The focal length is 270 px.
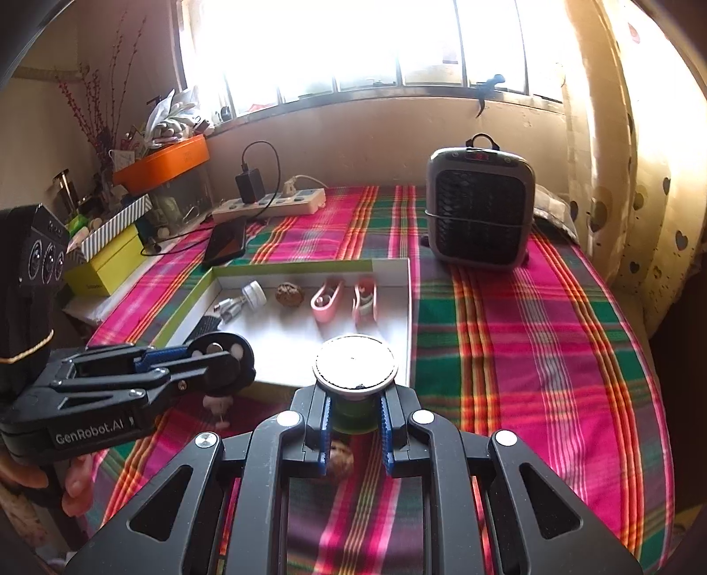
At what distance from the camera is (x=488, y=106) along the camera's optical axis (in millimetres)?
402

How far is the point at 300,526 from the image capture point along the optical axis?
0.125 metres

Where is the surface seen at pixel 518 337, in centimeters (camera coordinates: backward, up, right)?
(-21.1, -3.6, 15.2)

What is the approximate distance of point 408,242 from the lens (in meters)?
0.355

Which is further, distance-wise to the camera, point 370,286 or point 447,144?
point 447,144

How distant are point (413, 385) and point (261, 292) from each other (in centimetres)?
18.1

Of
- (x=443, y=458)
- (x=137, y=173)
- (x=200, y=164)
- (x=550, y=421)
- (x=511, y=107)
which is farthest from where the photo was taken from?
(x=200, y=164)

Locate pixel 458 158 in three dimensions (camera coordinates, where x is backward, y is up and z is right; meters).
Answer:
(-0.226, 0.135, 0.104)

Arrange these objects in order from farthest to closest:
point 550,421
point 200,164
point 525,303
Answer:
point 200,164 > point 525,303 > point 550,421

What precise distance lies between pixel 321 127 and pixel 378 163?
6.07 inches

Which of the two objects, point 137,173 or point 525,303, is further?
point 137,173

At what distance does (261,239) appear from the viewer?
0.426 metres

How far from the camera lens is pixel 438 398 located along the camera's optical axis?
18.4cm

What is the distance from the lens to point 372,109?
474 mm

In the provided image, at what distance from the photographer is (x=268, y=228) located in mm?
451

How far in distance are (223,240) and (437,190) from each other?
35.7 centimetres

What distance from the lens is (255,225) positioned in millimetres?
480

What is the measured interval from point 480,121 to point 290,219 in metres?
0.436

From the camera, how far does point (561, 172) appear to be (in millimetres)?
426

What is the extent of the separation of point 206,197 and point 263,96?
312 mm

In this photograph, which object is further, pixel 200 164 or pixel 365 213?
pixel 200 164

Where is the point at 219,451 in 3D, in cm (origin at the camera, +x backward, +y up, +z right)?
(-6.3, -4.5, -3.9)

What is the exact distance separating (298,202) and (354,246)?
0.581 ft
